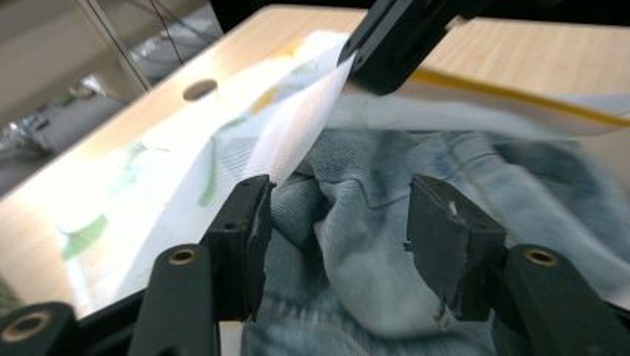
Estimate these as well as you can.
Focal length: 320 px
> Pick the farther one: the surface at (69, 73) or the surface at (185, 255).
The surface at (69, 73).
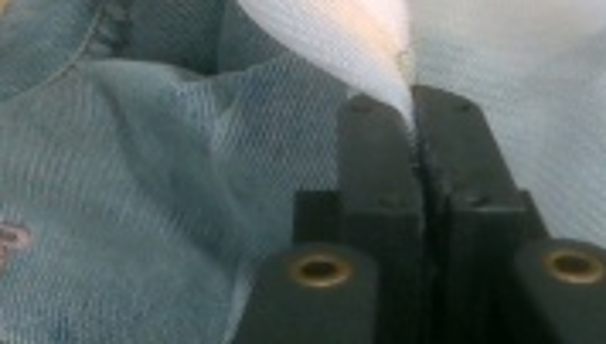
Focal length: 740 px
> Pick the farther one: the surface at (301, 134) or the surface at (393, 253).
The surface at (301, 134).
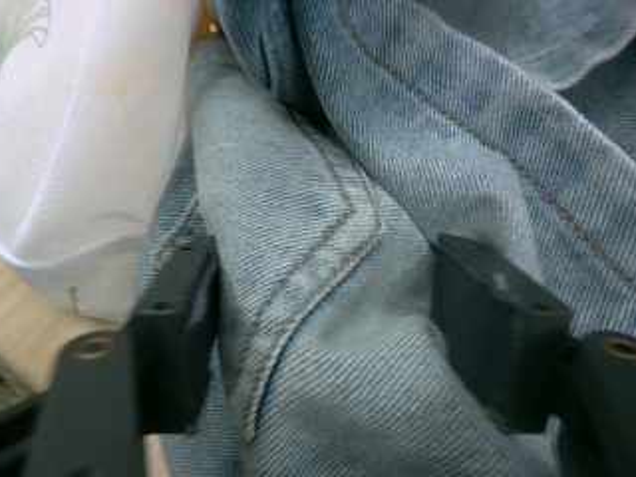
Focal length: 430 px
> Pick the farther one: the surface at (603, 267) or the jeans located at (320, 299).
The surface at (603, 267).
